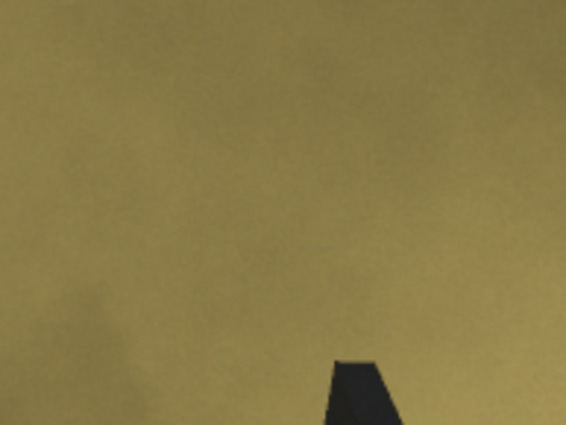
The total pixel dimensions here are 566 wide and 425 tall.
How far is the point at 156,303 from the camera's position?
18.3 cm

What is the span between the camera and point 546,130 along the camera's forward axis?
20.5 centimetres

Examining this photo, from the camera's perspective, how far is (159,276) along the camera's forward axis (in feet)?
0.607

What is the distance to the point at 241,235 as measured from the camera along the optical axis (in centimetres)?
19.0
